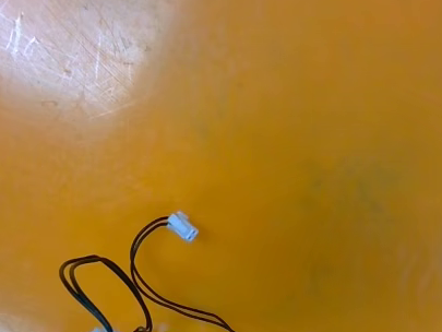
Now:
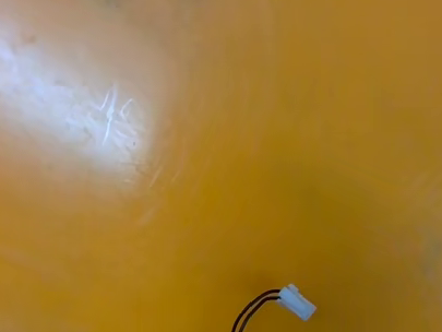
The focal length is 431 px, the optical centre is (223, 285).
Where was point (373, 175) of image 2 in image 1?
[253, 114]
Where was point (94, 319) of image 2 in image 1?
[11, 240]
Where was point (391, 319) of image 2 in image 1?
[272, 245]
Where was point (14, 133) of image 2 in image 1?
out of view
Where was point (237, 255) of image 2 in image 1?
[133, 184]
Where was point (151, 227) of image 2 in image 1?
[56, 158]
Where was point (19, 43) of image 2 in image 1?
out of view
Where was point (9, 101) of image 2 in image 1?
out of view
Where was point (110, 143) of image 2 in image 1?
[15, 80]
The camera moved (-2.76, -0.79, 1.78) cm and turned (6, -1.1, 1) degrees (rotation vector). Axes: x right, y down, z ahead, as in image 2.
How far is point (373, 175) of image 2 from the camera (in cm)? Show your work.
In image 1: (253, 114)
Lens distortion: small
Corrected for the turn = (253, 114) rotated by (-6, 1.1, -1) degrees = (258, 164)
Parallax in x = 258 - 373 = -115 px
Pixels from centre = 258 - 223 = 35 px
Depth = (focal length * move right - pixels from centre * move ahead) / parallax = (431 * (-2.76) - 35 * 1.78) / (-115) = (-1189.56 - 62.3) / (-115) = -1251.86 / (-115) = 10.9 cm
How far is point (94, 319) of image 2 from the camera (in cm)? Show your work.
In image 1: (11, 240)
Lens distortion: small
Corrected for the turn = (11, 240) rotated by (-6, 1.1, -1) degrees = (22, 289)
Parallax in x = 22 - 94 = -72 px
Pixels from centre = 22 - 223 = -201 px
Depth = (focal length * move right - pixels from centre * move ahead) / parallax = (431 * (-2.76) - (-201) * 1.78) / (-72) = (-1189.56 - (-357.78)) / (-72) = -831.78 / (-72) = 11.6 cm
